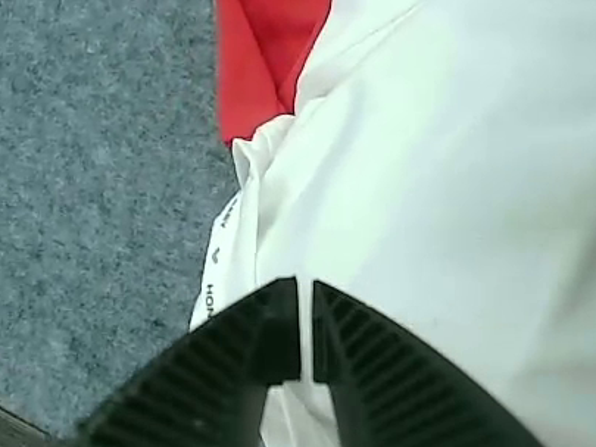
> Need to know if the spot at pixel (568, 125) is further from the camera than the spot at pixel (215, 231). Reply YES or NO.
NO
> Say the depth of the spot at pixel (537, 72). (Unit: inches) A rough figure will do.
7 inches
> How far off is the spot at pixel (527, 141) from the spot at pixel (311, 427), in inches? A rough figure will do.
4 inches
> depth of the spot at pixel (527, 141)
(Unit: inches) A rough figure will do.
6 inches
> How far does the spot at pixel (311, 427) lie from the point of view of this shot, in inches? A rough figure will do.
8 inches
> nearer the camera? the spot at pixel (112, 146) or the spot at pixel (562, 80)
the spot at pixel (562, 80)
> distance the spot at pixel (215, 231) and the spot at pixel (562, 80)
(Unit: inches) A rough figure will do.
5 inches
